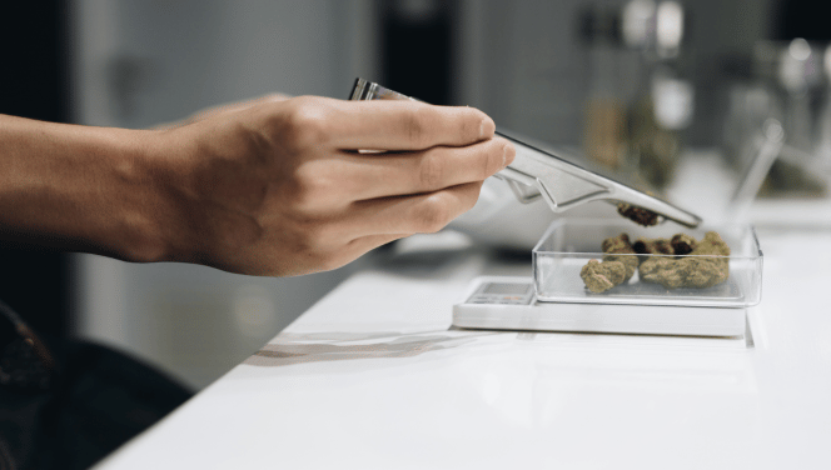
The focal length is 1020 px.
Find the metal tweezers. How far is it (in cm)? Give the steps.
Location: (555, 175)
Edges: (352, 93), (697, 225)
Size in the image = √((697 - 352)² + (225 - 93)²) = 369 px
Actual size ≈ 16.7 cm
Distance = focal length × actual size / size in the image = 1020 × 16.7 / 369 = 46.2 cm
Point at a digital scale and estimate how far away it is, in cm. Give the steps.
Location: (586, 318)
Edges: (456, 305), (744, 325)
Size in the image = √((744 - 456)² + (325 - 305)²) = 289 px
Actual size ≈ 13.0 cm
Distance = focal length × actual size / size in the image = 1020 × 13.0 / 289 = 45.9 cm
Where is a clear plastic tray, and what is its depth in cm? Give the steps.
Location: (636, 291)
Edges: (533, 259), (761, 274)
Size in the image = √((761 - 533)² + (274 - 259)²) = 228 px
Actual size ≈ 10.4 cm
Distance = focal length × actual size / size in the image = 1020 × 10.4 / 228 = 46.5 cm
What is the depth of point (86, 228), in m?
0.43
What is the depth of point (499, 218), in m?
0.60
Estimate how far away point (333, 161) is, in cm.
40.6
